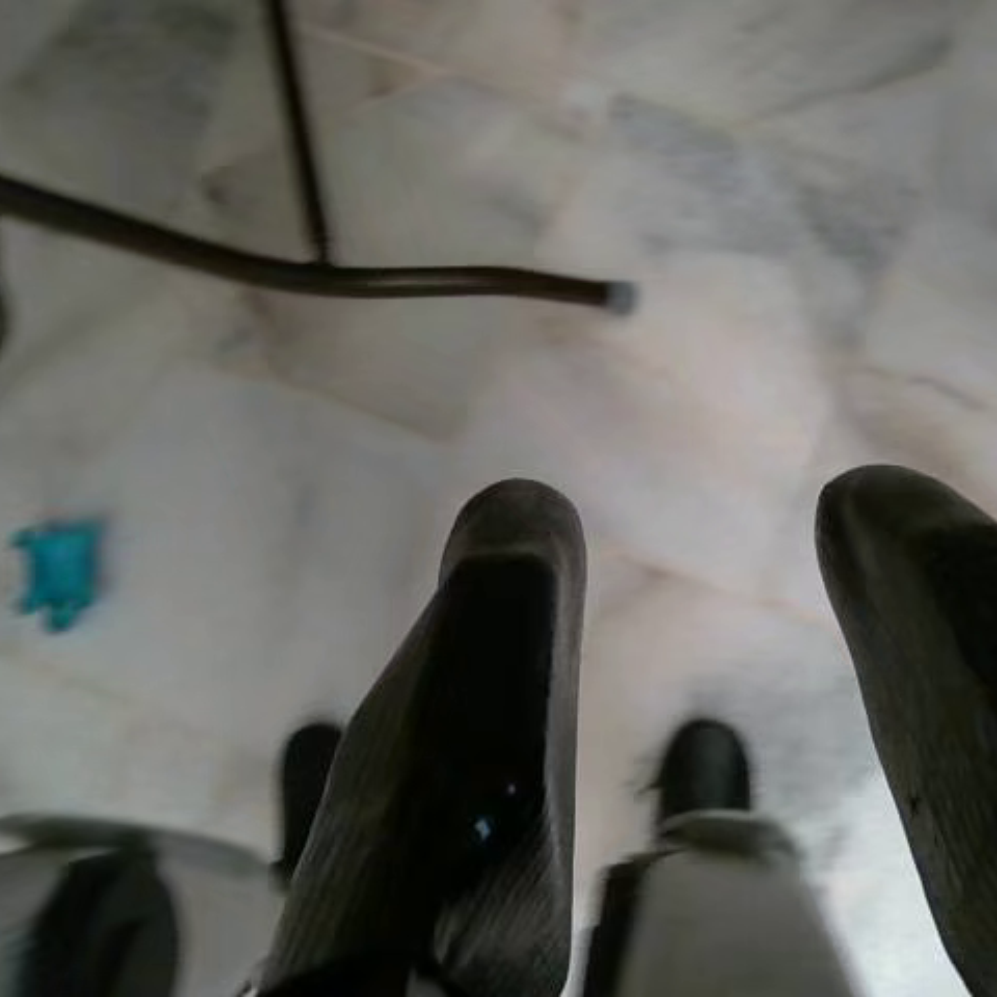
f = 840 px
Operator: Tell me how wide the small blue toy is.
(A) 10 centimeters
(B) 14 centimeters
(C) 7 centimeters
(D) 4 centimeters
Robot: C
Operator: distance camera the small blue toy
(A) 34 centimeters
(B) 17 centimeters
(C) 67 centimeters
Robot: C
